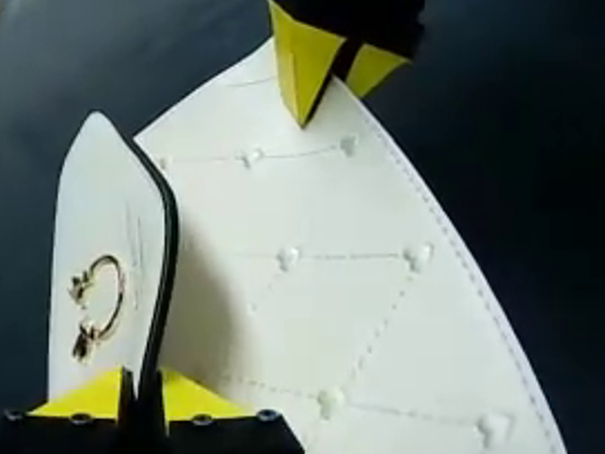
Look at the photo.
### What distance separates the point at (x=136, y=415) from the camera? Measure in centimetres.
The camera is 10.1 cm from the point at (x=136, y=415).

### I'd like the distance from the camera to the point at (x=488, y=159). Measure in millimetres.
It's about 199 mm away.

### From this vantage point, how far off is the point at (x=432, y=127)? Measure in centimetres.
About 21.8 cm from the camera.

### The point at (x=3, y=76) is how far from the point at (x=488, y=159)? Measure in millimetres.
Roughly 520 mm.

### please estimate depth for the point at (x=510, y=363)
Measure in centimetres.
Approximately 9.7 cm.

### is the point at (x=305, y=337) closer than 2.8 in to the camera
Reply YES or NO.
NO

